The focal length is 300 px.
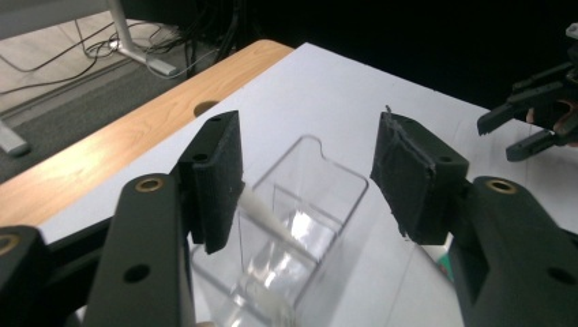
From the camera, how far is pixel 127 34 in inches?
64.06

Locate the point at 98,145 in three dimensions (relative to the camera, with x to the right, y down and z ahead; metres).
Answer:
(-0.239, -0.023, 0.369)

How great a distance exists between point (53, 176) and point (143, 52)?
165.0 cm

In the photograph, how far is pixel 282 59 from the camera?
1.685 feet

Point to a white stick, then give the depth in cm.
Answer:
[263,213], 18.1 cm

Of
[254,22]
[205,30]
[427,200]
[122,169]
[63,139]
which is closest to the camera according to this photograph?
[427,200]

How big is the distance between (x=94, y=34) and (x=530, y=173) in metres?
2.24

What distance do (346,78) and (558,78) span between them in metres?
0.27

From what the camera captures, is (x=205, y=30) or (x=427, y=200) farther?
(x=205, y=30)

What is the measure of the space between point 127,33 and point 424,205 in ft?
6.38

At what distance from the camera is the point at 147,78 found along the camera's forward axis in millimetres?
1578

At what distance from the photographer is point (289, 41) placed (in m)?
1.38

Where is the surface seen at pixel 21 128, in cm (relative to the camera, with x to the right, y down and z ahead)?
(-112.5, -14.7, 123.2)

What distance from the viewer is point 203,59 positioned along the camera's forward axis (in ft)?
5.72

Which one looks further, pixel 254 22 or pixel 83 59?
pixel 83 59

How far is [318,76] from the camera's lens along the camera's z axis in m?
0.49

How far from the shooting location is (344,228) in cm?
19.4

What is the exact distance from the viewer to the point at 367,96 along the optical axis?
1.517 feet
